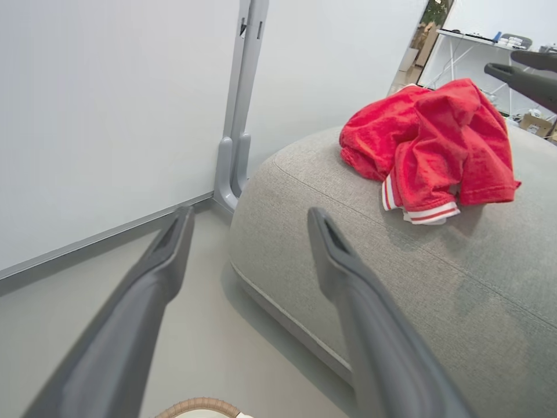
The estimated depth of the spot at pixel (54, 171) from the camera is 420 mm.
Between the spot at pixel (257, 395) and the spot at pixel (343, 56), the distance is 959 mm.
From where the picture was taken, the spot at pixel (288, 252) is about 431 mm away.
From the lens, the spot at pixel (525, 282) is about 329 mm away.
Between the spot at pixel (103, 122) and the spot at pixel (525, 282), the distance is 620 mm.
